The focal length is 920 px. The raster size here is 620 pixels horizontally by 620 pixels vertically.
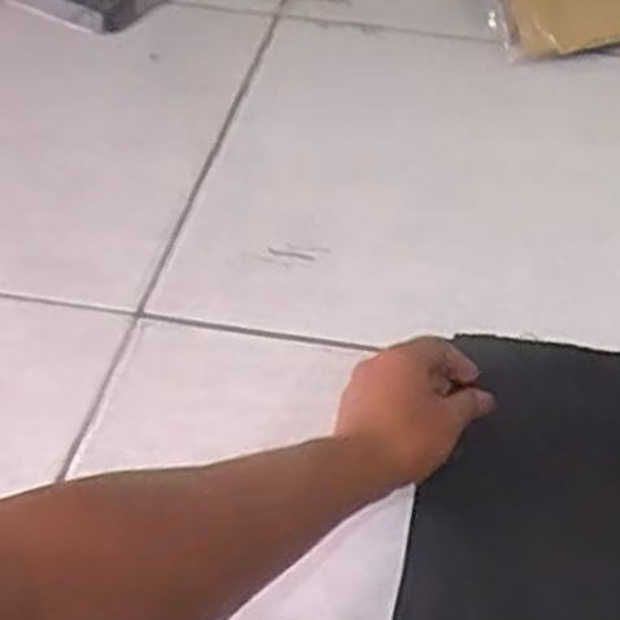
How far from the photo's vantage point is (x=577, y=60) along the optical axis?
86.2cm

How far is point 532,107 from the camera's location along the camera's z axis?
2.713 feet

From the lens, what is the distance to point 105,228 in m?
0.763

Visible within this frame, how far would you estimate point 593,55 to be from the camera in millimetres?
865

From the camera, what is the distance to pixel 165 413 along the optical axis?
63.2cm

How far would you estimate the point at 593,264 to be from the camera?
693mm

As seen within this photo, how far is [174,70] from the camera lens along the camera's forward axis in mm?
869

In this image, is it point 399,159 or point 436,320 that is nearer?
point 436,320

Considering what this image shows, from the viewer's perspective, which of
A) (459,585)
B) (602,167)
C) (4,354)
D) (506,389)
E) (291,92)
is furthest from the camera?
(291,92)

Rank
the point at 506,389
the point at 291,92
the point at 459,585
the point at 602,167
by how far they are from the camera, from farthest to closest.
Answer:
the point at 291,92
the point at 602,167
the point at 506,389
the point at 459,585

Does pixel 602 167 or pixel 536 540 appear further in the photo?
pixel 602 167

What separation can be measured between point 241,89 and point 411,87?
0.518 ft

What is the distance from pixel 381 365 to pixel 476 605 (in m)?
0.154

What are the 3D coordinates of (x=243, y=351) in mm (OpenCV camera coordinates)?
(-46, 30, 676)

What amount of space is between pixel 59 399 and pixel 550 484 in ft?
1.098

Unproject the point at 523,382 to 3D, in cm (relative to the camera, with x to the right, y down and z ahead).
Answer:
(14.6, 5.0, 61.7)

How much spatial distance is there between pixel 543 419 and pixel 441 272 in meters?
0.158

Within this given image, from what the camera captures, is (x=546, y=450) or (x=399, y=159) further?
(x=399, y=159)

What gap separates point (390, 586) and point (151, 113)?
0.480 m

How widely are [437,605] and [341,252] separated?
0.984 feet

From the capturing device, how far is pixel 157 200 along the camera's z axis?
775 mm

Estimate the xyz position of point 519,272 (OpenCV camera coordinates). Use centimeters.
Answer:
(16.0, -2.9, 69.1)

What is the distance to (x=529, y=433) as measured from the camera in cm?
59.1
